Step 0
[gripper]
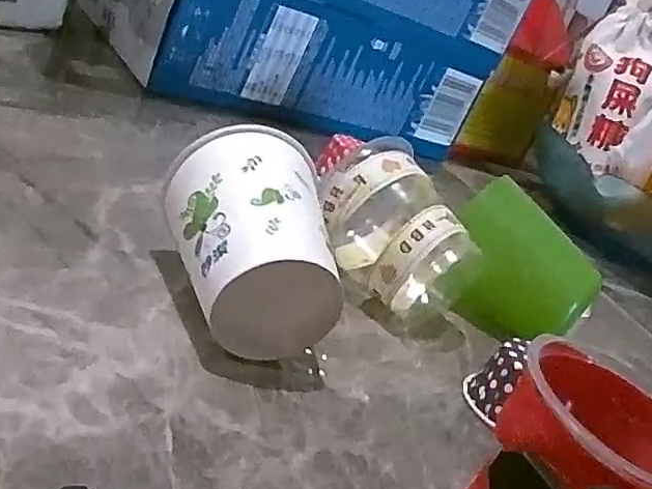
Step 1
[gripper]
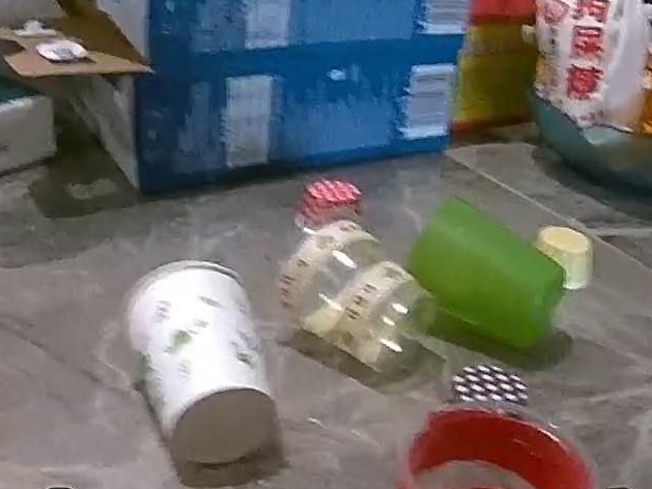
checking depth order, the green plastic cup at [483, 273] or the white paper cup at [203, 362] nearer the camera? the white paper cup
